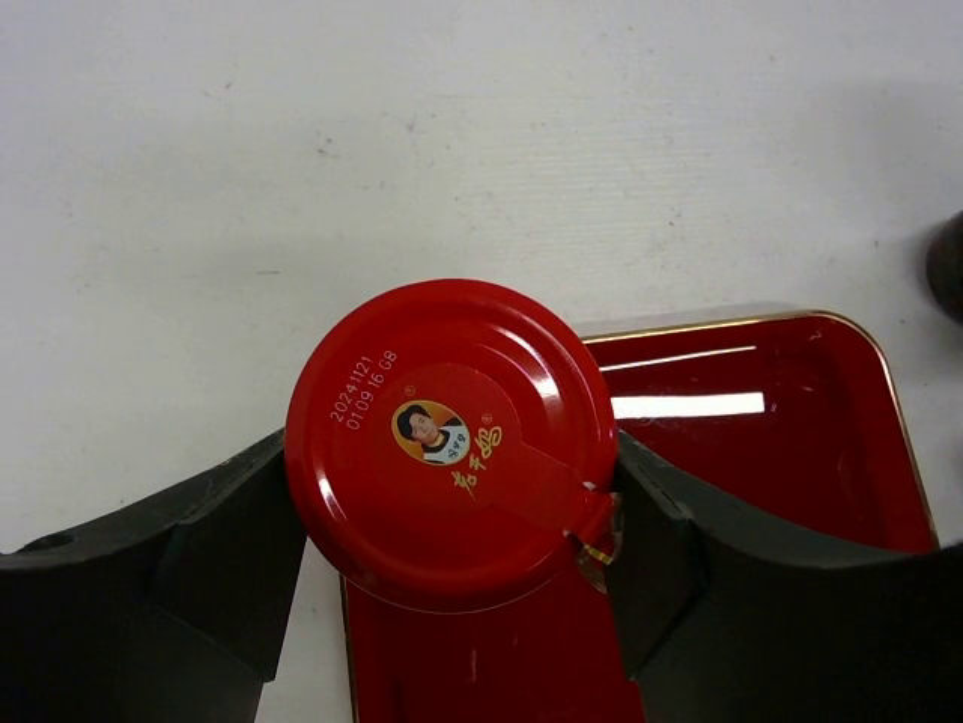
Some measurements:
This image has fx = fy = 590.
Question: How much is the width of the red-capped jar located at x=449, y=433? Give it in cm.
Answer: 6.6 centimeters.

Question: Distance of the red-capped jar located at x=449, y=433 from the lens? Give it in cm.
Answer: 11.5 centimeters.

